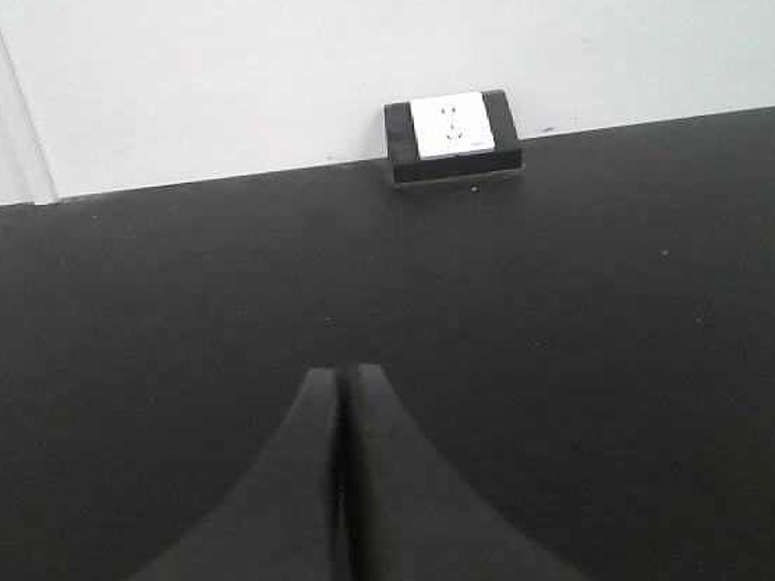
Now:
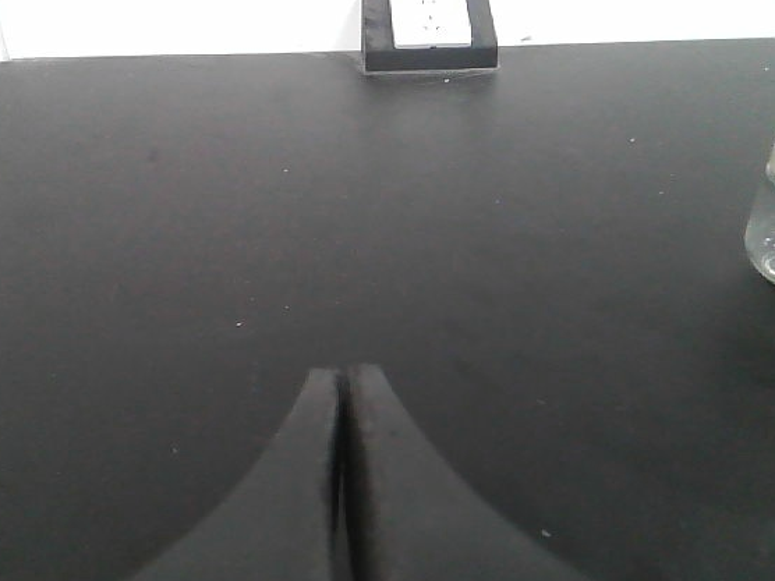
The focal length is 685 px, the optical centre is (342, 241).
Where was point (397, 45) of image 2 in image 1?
[423, 157]
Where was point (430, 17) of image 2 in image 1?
[451, 126]
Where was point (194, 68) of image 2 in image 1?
[230, 196]
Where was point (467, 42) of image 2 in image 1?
[490, 147]
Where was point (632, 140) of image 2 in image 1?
[664, 250]
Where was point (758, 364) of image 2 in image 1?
out of view
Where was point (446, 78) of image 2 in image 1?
[474, 186]
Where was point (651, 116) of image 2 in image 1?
[681, 218]
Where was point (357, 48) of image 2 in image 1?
[383, 156]
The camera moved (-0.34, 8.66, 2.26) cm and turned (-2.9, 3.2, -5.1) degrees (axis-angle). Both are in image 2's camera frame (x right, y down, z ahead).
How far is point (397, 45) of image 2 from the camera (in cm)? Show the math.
In image 1: (423, 157)
Lens distortion: small
Corrected for the turn = (423, 157) rotated by (2.9, -3.2, 5.1) degrees = (394, 128)
Shift in y = 128 - 45 = 83 px
Pixels from centre = 128 - 241 = -113 px
Depth = (focal length * move down - pixels from centre * move ahead) / shift = (685 * 8.66 - (-113) * 2.26) / 83 = (5932.1 - (-255.38)) / 83 = 6187.48 / 83 = 74.5 cm
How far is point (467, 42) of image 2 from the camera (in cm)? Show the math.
In image 1: (490, 147)
Lens distortion: small
Corrected for the turn = (490, 147) rotated by (2.9, -3.2, 5.1) degrees = (461, 124)
Shift in y = 124 - 42 = 82 px
Pixels from centre = 124 - 241 = -117 px
Depth = (focal length * move down - pixels from centre * move ahead) / shift = (685 * 8.66 - (-117) * 2.26) / 82 = (5932.1 - (-264.42)) / 82 = 6196.52 / 82 = 75.6 cm
